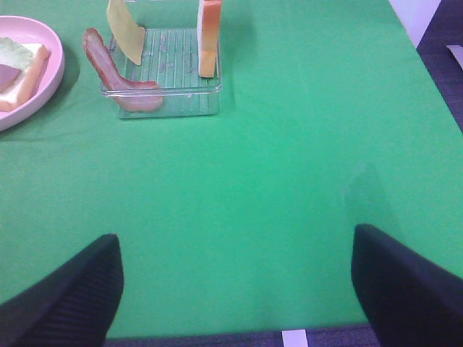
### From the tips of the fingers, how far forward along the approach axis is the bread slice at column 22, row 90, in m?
0.341

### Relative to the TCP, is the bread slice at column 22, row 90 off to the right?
no

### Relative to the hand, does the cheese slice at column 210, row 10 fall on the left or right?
left

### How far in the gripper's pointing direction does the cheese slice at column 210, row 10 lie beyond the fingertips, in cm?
31.6

